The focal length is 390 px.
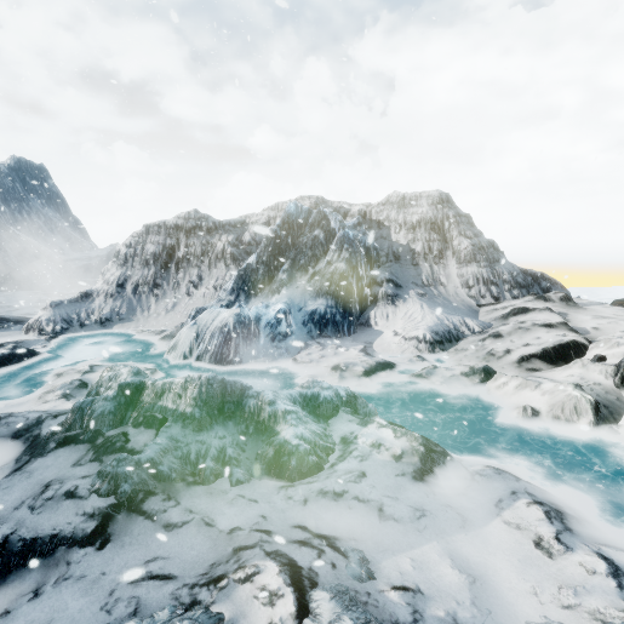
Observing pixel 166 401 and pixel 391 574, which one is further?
pixel 166 401

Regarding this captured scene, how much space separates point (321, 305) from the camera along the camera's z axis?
14.0 metres

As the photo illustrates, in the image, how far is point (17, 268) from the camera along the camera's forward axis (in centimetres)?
3225

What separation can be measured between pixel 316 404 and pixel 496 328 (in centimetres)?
696

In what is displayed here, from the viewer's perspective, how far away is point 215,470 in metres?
5.30

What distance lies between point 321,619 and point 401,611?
75 centimetres

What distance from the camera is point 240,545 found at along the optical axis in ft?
13.2

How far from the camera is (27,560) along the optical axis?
397cm

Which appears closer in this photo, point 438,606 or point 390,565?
point 438,606

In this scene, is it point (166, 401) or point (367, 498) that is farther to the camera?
point (166, 401)

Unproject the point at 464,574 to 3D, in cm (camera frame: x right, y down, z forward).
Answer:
(151, 260, 383)

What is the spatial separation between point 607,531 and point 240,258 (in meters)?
16.8

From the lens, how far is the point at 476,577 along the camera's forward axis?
12.6ft

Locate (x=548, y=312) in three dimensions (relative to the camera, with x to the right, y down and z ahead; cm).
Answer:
(726, 0, 1201)

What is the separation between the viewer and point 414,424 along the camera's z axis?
7717mm

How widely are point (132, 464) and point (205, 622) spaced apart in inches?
93.4

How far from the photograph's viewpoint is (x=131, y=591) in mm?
3544

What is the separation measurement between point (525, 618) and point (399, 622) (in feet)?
3.80

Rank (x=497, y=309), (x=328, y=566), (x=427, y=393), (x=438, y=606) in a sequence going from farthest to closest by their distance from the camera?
(x=497, y=309), (x=427, y=393), (x=328, y=566), (x=438, y=606)

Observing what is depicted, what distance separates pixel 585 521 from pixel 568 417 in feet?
9.11

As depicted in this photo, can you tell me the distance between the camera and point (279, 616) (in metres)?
3.16

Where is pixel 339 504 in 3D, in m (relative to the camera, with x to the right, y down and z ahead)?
(0.35, 2.43, 4.88)

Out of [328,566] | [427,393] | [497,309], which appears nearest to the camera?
[328,566]
